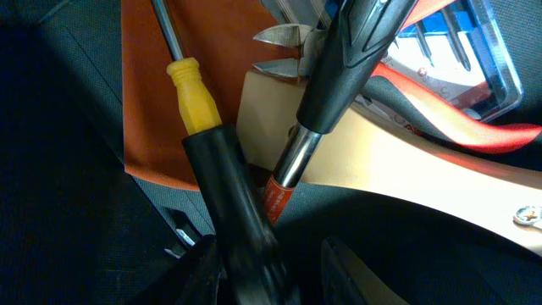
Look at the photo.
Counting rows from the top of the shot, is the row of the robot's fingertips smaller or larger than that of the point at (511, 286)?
smaller

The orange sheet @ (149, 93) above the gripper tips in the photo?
yes

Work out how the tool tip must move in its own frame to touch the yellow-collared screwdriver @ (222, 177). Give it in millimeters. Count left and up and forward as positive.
(14, 29, 1)

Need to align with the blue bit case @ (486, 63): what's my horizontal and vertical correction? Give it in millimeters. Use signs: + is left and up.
(-87, 56)

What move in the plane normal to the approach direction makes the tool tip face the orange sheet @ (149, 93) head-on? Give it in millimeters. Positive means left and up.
(48, 46)

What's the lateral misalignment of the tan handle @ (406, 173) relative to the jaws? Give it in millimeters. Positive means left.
-44

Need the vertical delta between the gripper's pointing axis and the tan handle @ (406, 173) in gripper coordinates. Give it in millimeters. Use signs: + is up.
27

